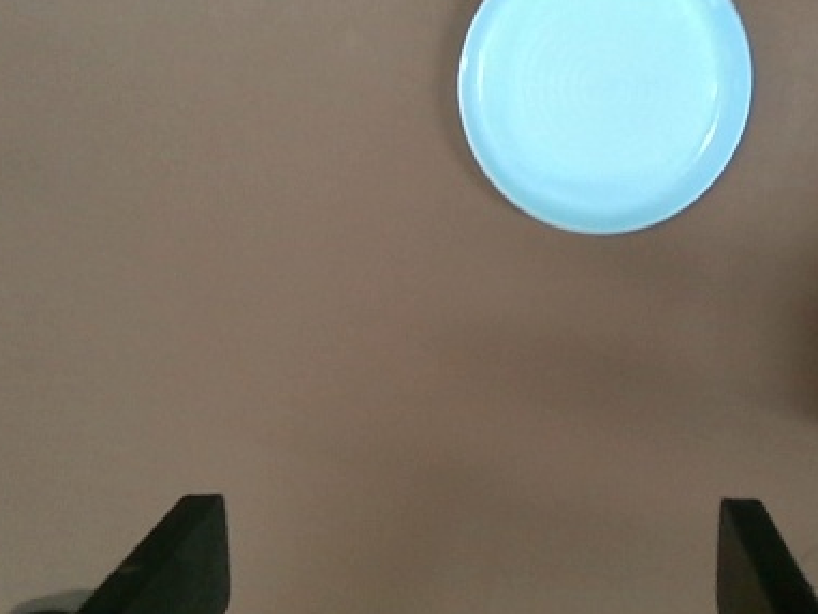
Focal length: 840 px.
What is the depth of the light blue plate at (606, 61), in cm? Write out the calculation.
Actual size ≈ 18.7 cm
Edge pixels: (472, 149), (737, 16)
Size in pixels = √((737 - 472)² + (149 - 16)²) = 297 px
Depth = focal length · actual size / size in pixels = 840 · 18.7 / 297 = 52.9 cm
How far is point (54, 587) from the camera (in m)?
0.577
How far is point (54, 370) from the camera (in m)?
0.545
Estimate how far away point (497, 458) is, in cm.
58.6
